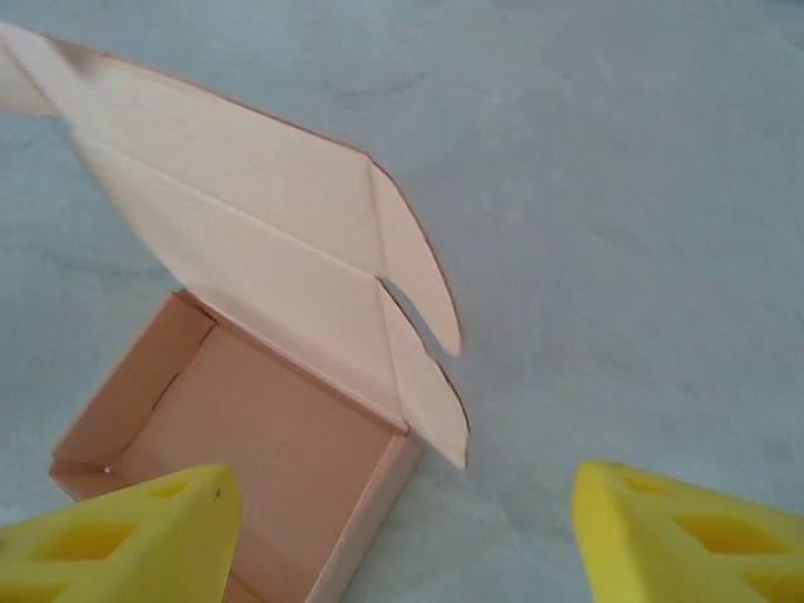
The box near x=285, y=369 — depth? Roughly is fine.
From where the picture was taken, the box near x=285, y=369 is about 276 millimetres away.
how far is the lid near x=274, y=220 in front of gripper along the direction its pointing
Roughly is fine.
Along where the gripper points, the separation between its tips and the lid near x=274, y=220 is 73 millimetres.
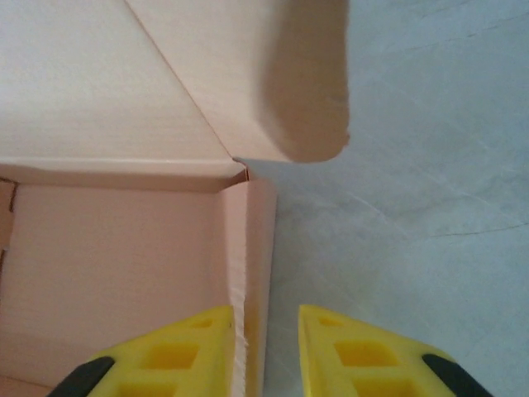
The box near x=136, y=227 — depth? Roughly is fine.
From where the picture was taken, the box near x=136, y=227 is about 156 millimetres away.
